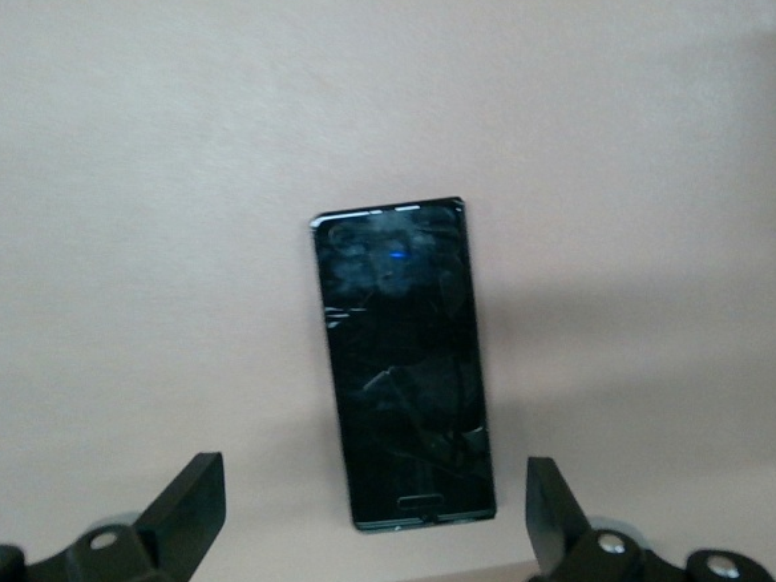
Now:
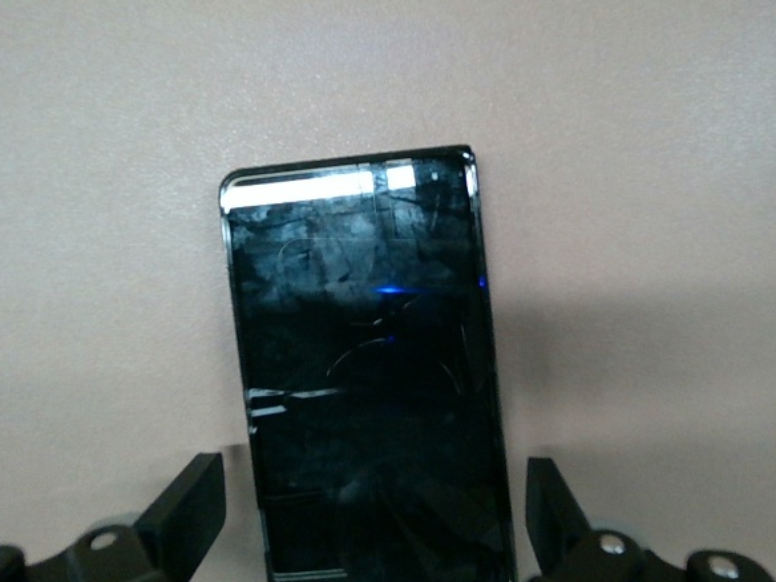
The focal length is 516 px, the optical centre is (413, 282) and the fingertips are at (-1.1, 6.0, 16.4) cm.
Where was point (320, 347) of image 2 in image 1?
[373, 319]
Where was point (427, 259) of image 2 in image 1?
[435, 266]
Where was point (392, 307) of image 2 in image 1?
[416, 294]
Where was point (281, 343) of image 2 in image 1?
[349, 317]
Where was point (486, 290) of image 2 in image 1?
[473, 284]
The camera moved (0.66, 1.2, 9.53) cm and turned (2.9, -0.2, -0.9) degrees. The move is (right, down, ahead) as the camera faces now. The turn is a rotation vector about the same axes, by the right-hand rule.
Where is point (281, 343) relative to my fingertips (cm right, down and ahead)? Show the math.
Same point in image 1: (349, 317)
Lens distortion: small
Without the rotation = (349, 317) rotated by (-2.9, 0.2, 0.9) degrees = (350, 342)
Disparity in x = 350 - 281 = 69 px
Pixels from centre = 350 - 413 = -63 px
Depth = (focal length × move right - pixels from centre × move ahead) / disparity = (516 × 0.66 - (-63) × 9.53) / 69 = (340.56 - (-600.39)) / 69 = 940.95 / 69 = 13.6 cm
Right of the camera = (x - centre x) × depth / focal length = (281 - 413) × 13.6 / 516 = -3.5 cm
Down from the camera = (y - centre y) × depth / focal length = (343 - 282) × 13.6 / 516 = 1.6 cm
From the fingertips = (right, down, depth) - fingertips = (-3.5, 1.6, 13.6) - (-1.1, 6.0, 16.4) = (-2.4, -4.4, -2.8) cm
Between the fingers? no
